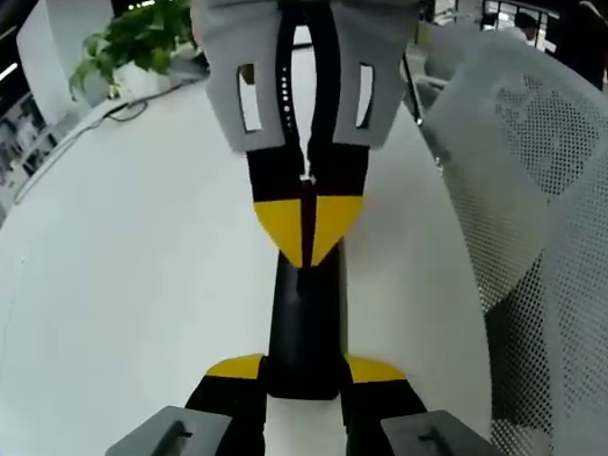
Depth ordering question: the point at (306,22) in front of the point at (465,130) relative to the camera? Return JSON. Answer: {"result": true}
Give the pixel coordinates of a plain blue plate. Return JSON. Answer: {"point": null}
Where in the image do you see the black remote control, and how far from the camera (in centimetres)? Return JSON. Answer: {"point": [305, 323], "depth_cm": 13.0}
